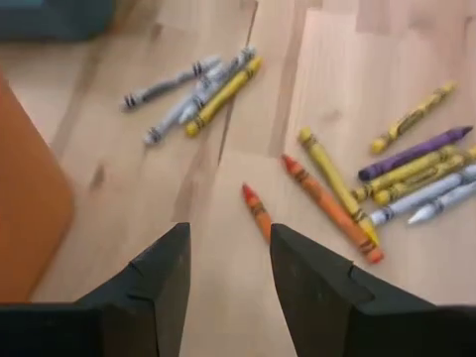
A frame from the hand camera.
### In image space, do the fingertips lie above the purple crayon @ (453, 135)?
No.

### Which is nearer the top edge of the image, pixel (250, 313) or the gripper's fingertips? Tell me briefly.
The gripper's fingertips are nearer the top of the image than pixel (250, 313).

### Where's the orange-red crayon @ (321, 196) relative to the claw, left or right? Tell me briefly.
The orange-red crayon @ (321, 196) lies to the gripper's right.

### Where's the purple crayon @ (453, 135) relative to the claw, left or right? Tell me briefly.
The purple crayon @ (453, 135) lies to the gripper's right.

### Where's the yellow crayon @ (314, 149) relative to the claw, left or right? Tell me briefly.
The yellow crayon @ (314, 149) lies to the gripper's right.

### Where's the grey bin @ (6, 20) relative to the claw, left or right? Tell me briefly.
The grey bin @ (6, 20) lies to the gripper's left.

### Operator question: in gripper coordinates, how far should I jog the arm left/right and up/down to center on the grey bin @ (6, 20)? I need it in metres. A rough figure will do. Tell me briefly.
You'd move 0.17 m left and 0.09 m up.

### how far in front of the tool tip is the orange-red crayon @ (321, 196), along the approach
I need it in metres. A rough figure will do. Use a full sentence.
The along-axis distance from the fingertips to the orange-red crayon @ (321, 196) works out to 0.10 m.

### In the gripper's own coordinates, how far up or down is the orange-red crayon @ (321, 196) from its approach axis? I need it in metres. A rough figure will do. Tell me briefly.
The gripper should go 0.03 m down.

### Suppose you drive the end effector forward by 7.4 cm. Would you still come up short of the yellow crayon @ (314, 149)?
yes

